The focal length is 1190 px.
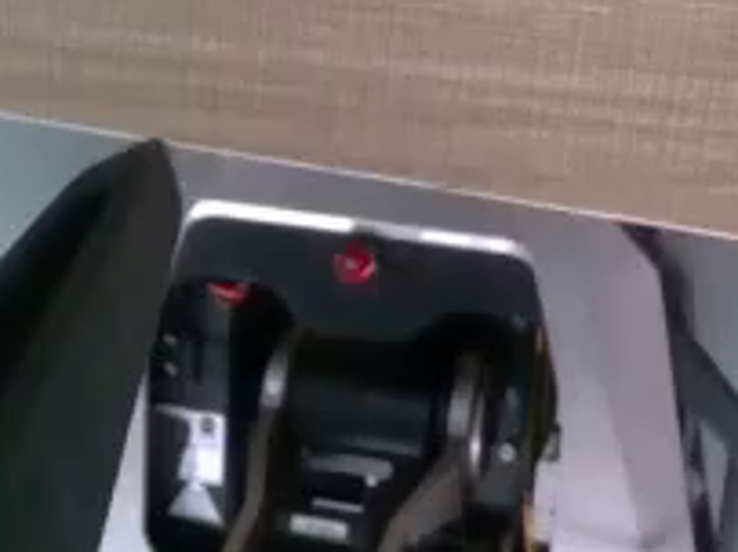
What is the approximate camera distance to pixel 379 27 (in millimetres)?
293

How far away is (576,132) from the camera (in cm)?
28.3

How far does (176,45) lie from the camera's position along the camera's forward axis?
31.3 cm

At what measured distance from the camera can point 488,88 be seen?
0.944 ft

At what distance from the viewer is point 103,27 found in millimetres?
319

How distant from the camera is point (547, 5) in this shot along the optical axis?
0.279 metres

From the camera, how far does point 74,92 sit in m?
0.326

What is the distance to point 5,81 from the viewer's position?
1.091 feet

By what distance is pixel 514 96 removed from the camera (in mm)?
286
